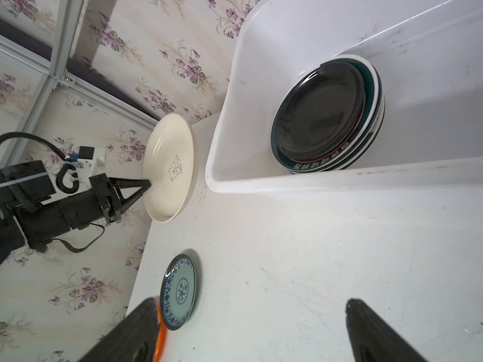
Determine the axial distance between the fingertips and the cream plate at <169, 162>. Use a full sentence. The gripper's remaining advance to be level with the cream plate at <169, 162> is 14.8in.
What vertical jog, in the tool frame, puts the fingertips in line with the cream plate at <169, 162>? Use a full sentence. The gripper's vertical error to the cream plate at <169, 162>, expressed in its own frame, is 3.5in down.
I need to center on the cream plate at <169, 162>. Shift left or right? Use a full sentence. Horizontally, the cream plate at <169, 162> is offset from the gripper to the left.
